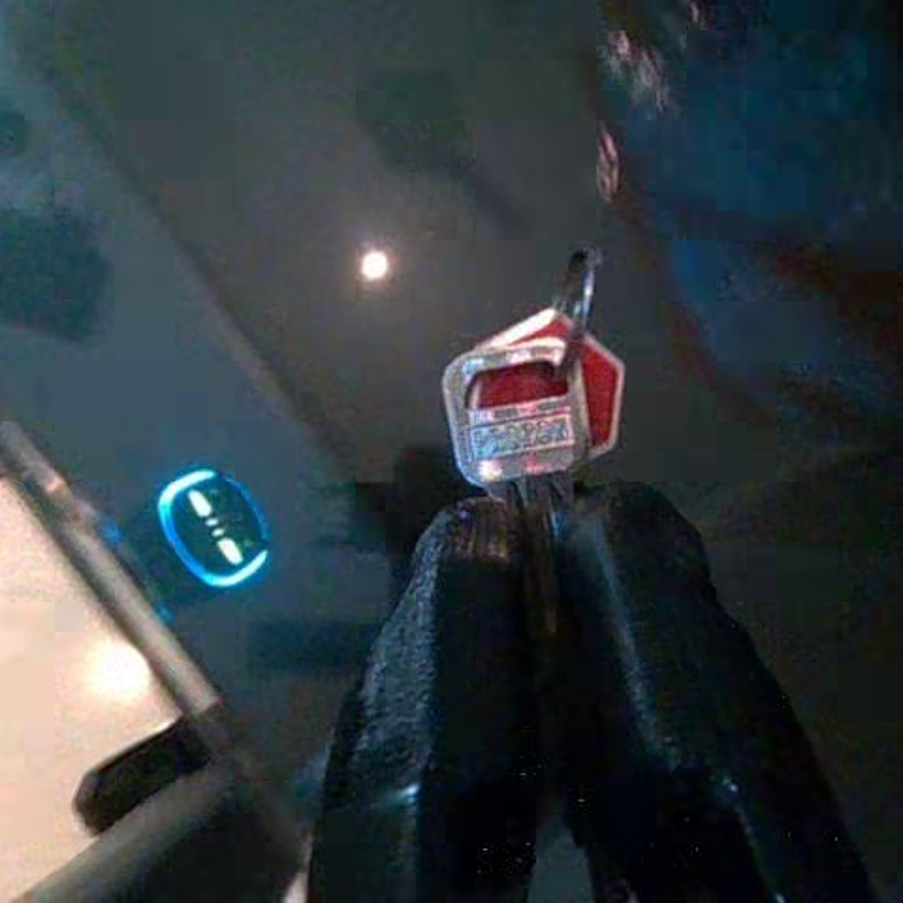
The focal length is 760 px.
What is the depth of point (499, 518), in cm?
8.7
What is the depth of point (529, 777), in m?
0.06
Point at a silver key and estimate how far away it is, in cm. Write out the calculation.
Location: (503, 443)
Edge pixels: (450, 424), (583, 399)
Size in the image = √((583 - 450)² + (424 - 399)²) = 135 px
Physical size ≈ 1.8 cm
Distance = focal length · physical size / size in the image = 760 · 1.8 / 135 = 10.1 cm
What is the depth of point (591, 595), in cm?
7.6
